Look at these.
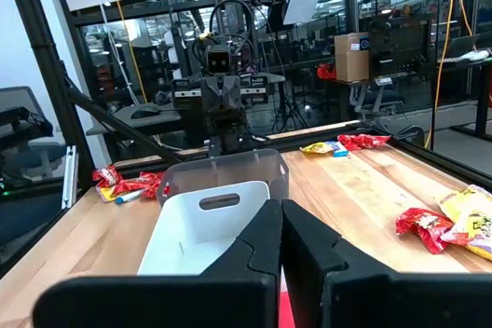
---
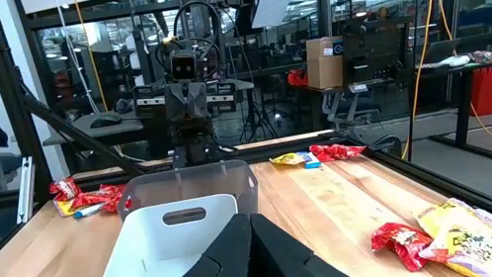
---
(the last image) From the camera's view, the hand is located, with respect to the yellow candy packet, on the left.
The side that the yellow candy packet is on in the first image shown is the right.
